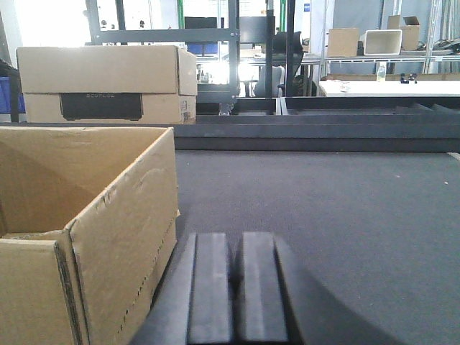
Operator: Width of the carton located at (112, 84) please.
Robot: 22.8 centimetres
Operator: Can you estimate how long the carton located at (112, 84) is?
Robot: 52.7 centimetres
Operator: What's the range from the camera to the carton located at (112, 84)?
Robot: 102.8 centimetres
